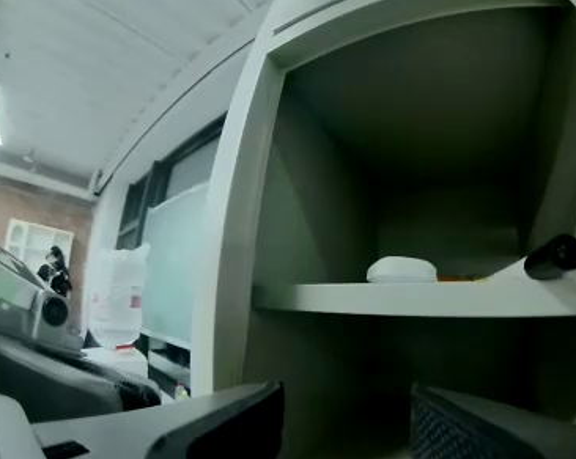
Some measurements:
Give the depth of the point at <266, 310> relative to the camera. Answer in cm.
Looks like 22 cm.
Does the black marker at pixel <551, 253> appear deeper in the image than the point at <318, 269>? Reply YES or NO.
NO
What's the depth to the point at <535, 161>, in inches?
Estimated at 9 in.
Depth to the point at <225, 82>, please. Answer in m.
It's about 1.79 m away.
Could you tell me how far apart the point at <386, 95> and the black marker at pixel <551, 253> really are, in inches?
Approximately 10 in.
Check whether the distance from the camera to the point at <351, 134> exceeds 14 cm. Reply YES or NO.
YES
